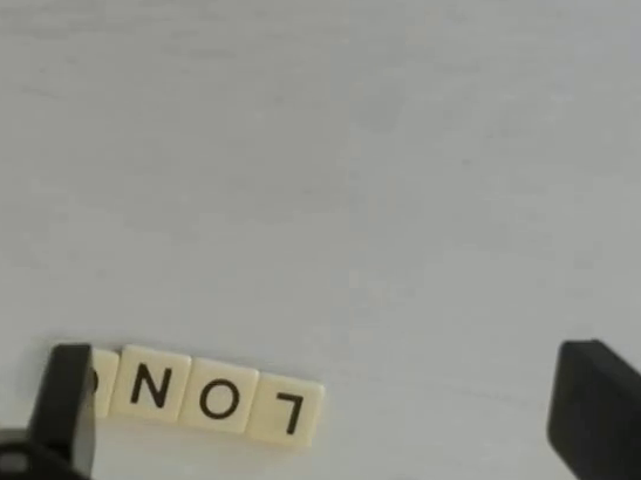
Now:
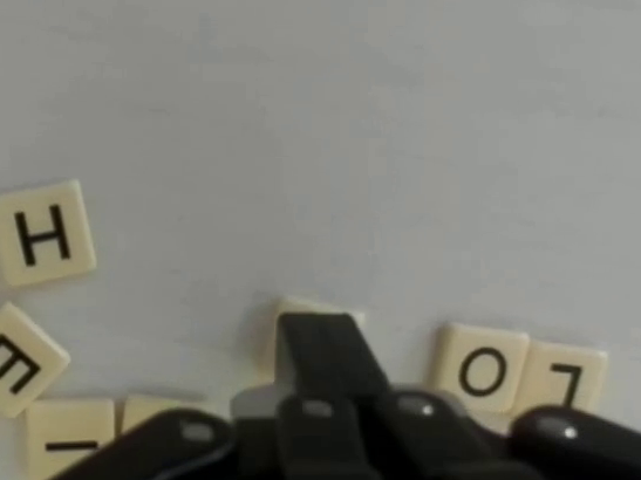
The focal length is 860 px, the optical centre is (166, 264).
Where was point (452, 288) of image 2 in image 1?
[195, 332]
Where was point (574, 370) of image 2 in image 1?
[297, 399]
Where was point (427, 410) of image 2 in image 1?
on the gripper
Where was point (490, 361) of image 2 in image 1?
[225, 390]
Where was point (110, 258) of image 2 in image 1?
out of view
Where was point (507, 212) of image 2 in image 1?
[236, 271]
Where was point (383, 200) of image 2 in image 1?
[132, 263]
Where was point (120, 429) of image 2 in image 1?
out of view
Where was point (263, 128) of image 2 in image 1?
[28, 207]
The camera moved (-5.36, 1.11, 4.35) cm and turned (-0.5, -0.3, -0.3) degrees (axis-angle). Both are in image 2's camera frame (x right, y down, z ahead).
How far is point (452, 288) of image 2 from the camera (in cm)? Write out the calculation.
Match in image 1: (195, 332)
Lens distortion: small
Corrected for the turn = (195, 332) rotated by (0.5, 0.3, 0.3) degrees = (199, 325)
Shift in x = 199 - 452 = -253 px
Pixels from centre = 199 - 166 = 33 px
Depth = (focal length · move right - pixels from centre · move ahead) / shift = (860 · (-5.36) - 33 · 4.35) / (-253) = (-4609.6 - 143.55) / (-253) = -4753.15 / (-253) = 18.8 cm
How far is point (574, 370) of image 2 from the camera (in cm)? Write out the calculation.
Match in image 1: (297, 399)
Lens distortion: small
Corrected for the turn = (297, 399) rotated by (0.5, 0.3, 0.3) degrees = (301, 392)
Shift in x = 301 - 574 = -273 px
Pixels from centre = 301 - 166 = 135 px
Depth = (focal length · move right - pixels from centre · move ahead) / shift = (860 · (-5.36) - 135 · 4.35) / (-273) = (-4609.6 - 587.25) / (-273) = -5196.85 / (-273) = 19.0 cm
